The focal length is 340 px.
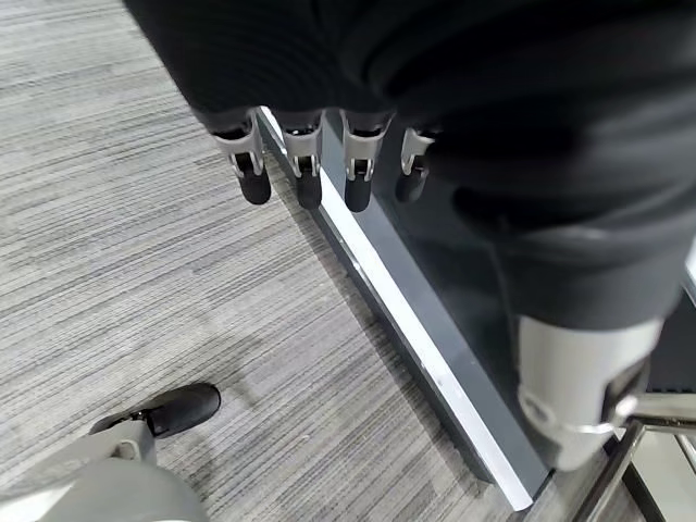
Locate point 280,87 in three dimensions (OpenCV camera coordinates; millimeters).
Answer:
(-16, -41, 72)

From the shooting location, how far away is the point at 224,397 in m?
0.58

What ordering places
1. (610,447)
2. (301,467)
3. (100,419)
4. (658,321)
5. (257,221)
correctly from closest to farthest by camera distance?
(658,321), (100,419), (301,467), (257,221), (610,447)

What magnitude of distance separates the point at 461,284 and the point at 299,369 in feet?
1.10

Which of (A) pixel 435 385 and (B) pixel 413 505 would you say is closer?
(A) pixel 435 385

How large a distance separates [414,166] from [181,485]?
0.979ft

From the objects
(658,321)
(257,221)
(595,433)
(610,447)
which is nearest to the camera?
(658,321)

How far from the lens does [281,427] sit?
0.60 m

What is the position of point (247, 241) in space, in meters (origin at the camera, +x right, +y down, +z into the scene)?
(-0.208, -0.074, 0.657)

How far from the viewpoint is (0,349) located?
0.50 metres

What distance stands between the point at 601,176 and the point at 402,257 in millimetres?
538

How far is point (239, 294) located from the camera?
2.062 feet

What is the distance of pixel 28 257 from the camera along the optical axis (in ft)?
1.76

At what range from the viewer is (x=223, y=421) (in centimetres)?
57.2

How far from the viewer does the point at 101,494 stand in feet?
0.71

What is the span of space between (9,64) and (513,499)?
113.9 cm

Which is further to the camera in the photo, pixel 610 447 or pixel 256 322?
pixel 610 447

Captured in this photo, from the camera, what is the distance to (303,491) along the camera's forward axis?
589 millimetres

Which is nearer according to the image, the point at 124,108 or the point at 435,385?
the point at 435,385

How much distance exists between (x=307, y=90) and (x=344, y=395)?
635 mm

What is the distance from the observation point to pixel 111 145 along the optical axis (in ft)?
2.02

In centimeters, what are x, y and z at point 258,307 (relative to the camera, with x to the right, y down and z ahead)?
(-18.1, 5.0, 63.4)
